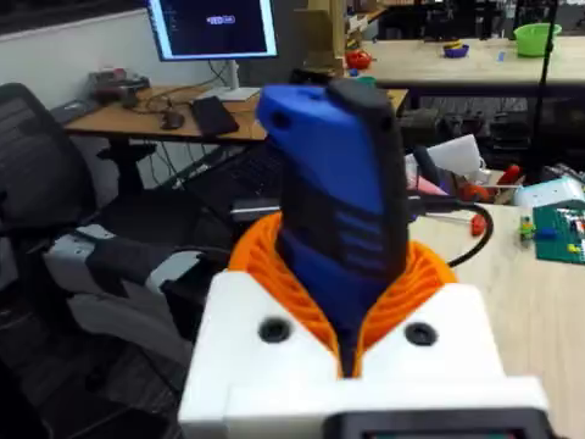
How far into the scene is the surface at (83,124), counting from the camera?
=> 194.1 centimeters
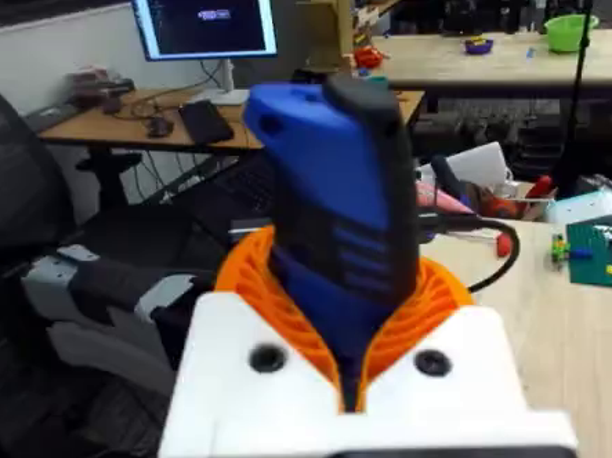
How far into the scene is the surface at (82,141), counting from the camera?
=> 184.8 centimeters
